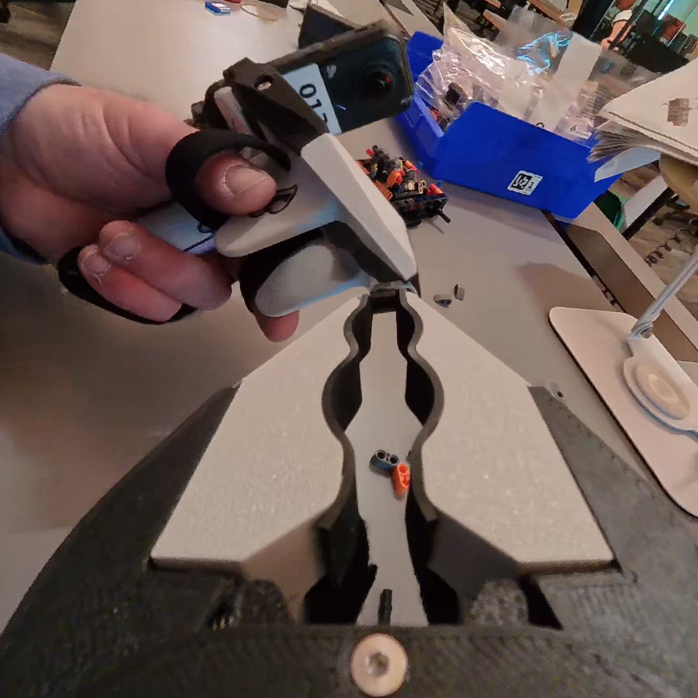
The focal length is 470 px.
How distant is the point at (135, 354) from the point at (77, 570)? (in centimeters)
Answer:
About 21.9cm
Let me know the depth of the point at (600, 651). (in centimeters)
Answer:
About 4.9cm
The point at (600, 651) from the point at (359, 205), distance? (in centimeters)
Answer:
About 13.9cm
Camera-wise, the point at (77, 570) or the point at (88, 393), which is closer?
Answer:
The point at (77, 570)
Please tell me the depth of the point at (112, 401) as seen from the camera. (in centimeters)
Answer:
About 24.5cm
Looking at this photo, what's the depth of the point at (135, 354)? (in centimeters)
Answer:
About 26.7cm
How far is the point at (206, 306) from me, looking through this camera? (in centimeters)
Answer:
About 22.9cm
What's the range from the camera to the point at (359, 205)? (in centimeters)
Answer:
About 15.9cm
